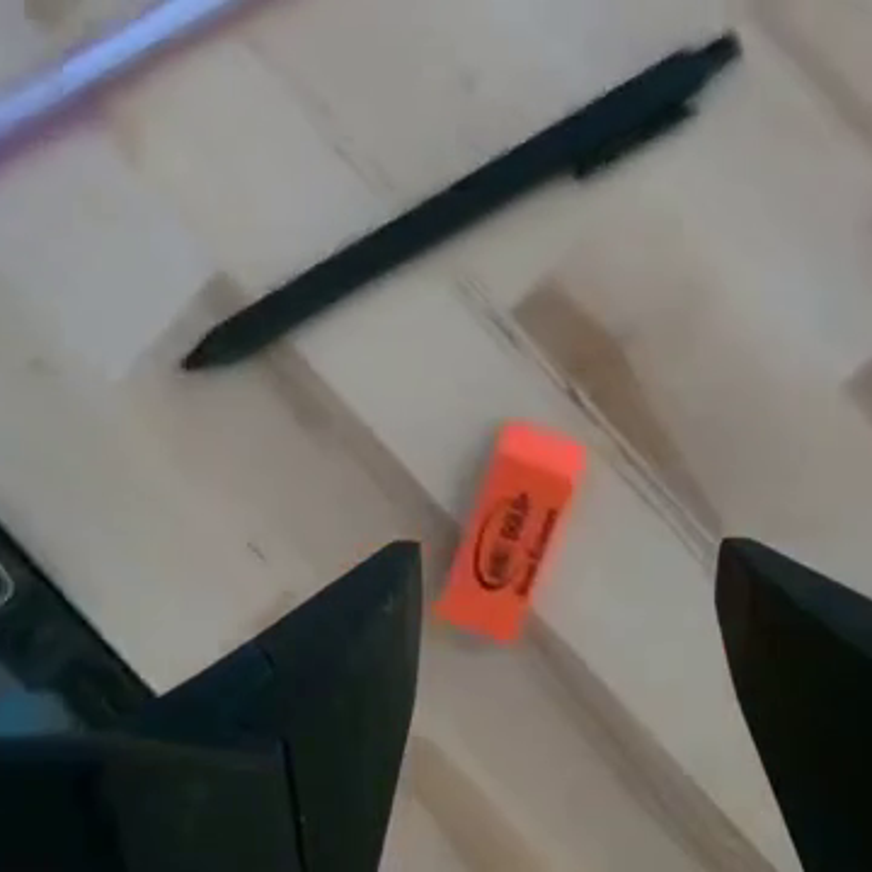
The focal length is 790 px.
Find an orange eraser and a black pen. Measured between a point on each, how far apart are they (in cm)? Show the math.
Orange eraser: at (514, 565), depth ≈ 18.4 cm
Black pen: at (468, 207), depth ≈ 17.7 cm
Gap in the image plane ≈ 8.2 cm
Depth gap = 18.4 − 17.7 = 0.7 cm
Distance = √(gap in the image plane² + depth gap²) = √(8.2² + 0.7²) = 8.2 cm
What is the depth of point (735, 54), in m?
0.168
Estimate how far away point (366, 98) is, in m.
0.179
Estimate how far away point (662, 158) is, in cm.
17.3
